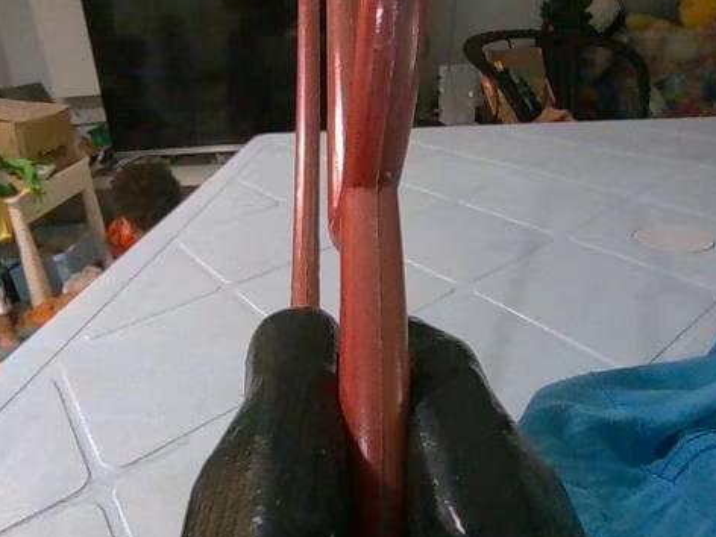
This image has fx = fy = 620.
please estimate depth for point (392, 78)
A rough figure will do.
0.08 meters.
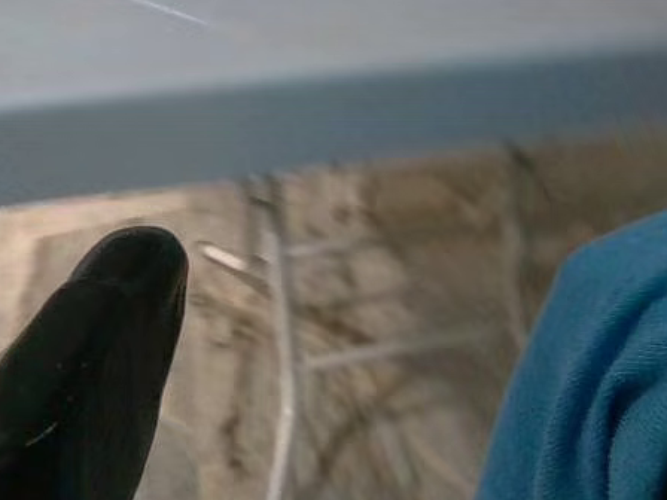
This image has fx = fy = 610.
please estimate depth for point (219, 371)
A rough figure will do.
1.03 meters.
